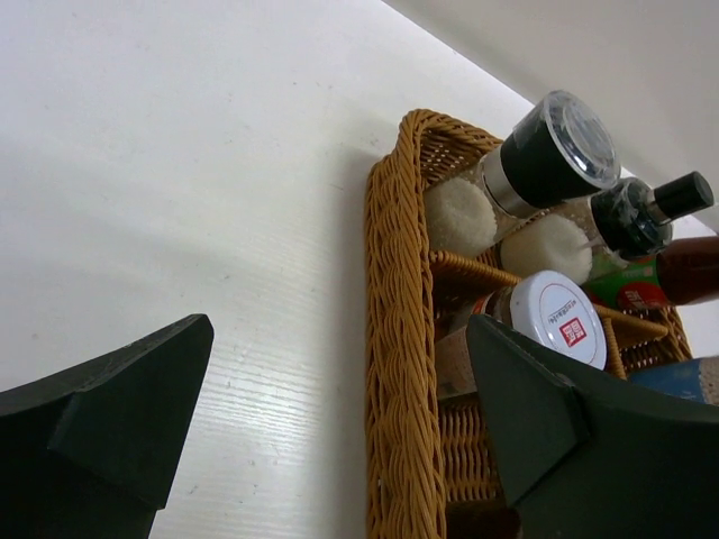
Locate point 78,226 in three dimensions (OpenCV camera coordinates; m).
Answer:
(-0.140, -0.025, 0.222)

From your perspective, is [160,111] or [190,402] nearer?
[190,402]

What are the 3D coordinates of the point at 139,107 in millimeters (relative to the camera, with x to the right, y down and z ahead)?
(-130, -104, 267)

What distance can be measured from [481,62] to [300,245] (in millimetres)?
419

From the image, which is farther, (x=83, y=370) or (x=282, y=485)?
(x=282, y=485)

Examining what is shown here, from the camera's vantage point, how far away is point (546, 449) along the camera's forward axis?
8.9 centimetres

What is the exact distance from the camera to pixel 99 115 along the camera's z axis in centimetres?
25.1

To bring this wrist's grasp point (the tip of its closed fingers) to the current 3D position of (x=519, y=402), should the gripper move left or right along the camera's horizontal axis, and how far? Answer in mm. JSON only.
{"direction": "right", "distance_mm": 44}

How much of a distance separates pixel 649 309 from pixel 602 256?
98 mm

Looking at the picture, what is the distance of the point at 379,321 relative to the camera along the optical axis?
0.271m

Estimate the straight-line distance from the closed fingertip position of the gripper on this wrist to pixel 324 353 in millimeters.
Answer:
119

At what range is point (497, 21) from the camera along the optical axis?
1.686 ft

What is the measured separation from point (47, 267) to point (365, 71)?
1.015 feet

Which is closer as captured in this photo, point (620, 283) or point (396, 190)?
point (396, 190)

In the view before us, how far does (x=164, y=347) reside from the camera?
115mm

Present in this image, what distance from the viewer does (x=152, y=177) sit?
253 mm

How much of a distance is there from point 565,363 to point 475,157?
11.12 inches

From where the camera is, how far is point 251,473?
0.217 meters

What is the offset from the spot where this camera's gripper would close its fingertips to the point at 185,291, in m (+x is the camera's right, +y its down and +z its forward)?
(-0.085, -0.008, 0.087)

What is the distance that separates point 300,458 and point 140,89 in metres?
0.242

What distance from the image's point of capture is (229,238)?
0.263 m

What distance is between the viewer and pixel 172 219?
0.249 metres

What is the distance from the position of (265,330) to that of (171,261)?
0.064m

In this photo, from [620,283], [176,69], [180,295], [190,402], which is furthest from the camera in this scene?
[620,283]

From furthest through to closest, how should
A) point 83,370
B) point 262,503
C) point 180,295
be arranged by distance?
point 180,295
point 262,503
point 83,370

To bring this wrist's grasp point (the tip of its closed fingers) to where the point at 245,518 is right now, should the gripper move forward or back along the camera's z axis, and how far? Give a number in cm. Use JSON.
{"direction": "forward", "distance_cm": 5.8}

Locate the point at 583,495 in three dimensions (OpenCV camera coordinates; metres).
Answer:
(0.040, 0.038, 0.074)
